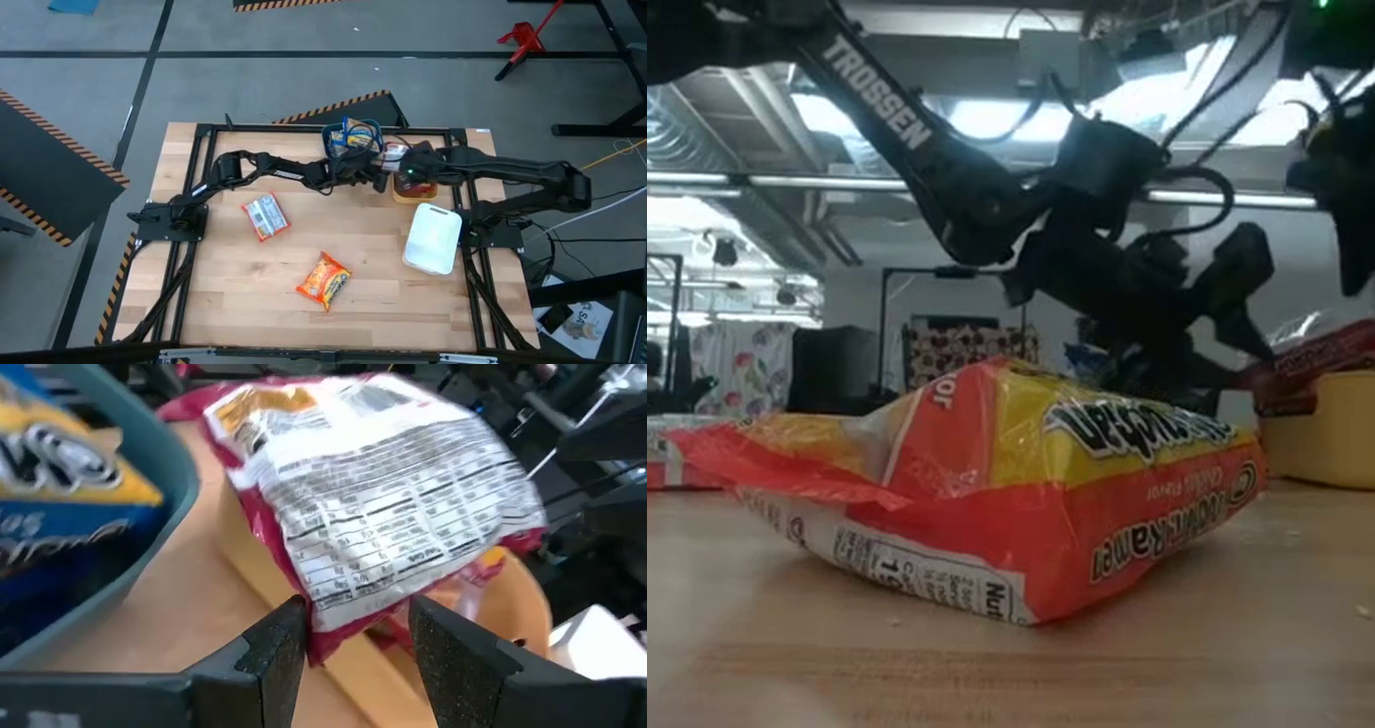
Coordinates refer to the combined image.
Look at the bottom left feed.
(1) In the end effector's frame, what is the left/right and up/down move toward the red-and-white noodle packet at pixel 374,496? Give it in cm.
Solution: right by 1, up by 3
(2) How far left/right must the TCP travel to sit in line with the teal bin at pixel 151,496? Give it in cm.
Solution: left by 7
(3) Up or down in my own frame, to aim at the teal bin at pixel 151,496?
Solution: up
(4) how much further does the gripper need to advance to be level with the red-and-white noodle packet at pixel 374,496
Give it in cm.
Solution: 2
